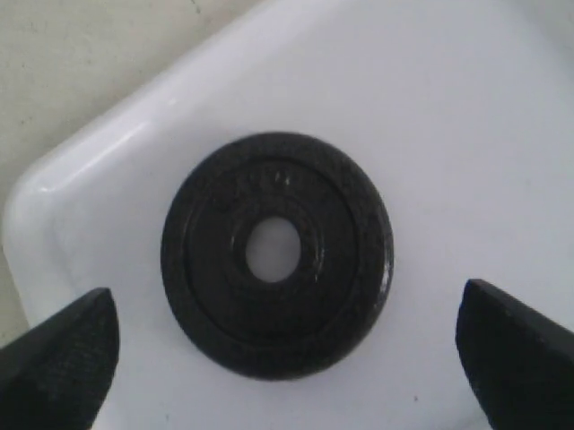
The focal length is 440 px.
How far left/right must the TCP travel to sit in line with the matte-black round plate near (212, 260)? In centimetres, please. 2.9 centimeters to the left
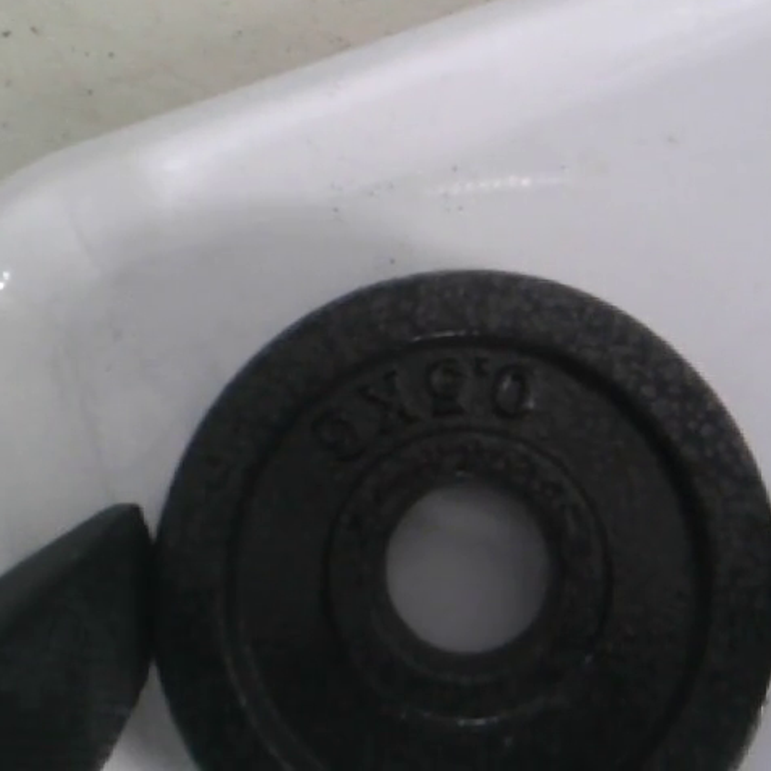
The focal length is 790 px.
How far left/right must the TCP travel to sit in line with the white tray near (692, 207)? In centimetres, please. 3.4 centimeters to the right
